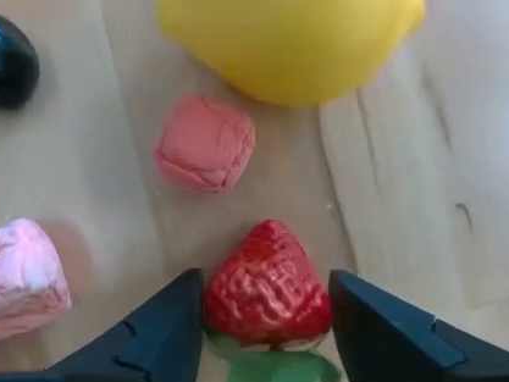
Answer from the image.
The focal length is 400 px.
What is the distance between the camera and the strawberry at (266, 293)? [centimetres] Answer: The depth is 9.0 centimetres.
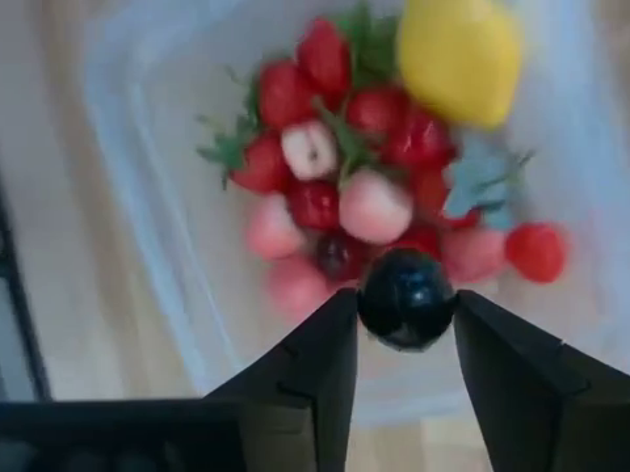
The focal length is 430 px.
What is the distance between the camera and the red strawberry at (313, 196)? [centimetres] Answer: The depth is 19.2 centimetres.
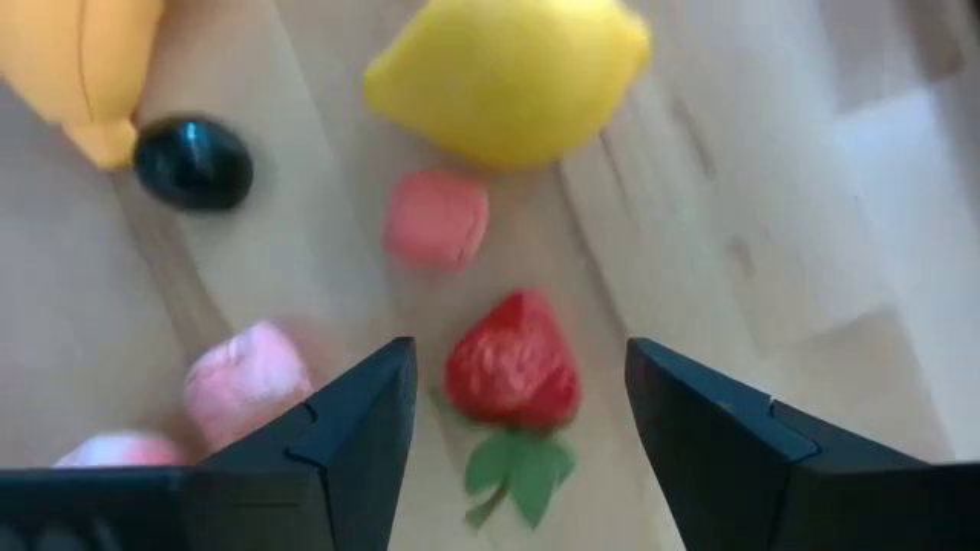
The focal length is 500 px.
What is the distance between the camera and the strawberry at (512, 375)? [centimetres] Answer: The depth is 10.6 centimetres.
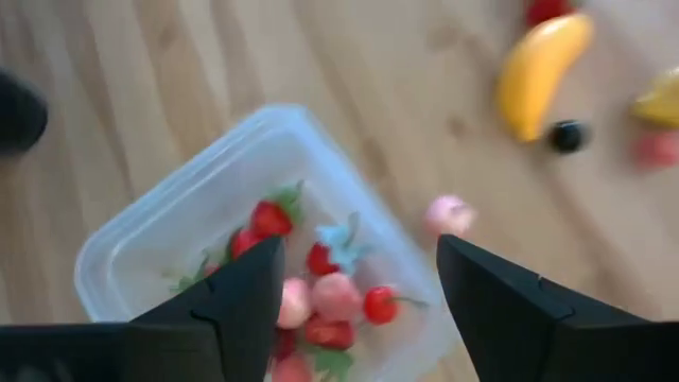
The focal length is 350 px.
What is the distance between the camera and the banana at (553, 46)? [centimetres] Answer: The depth is 23.7 centimetres.
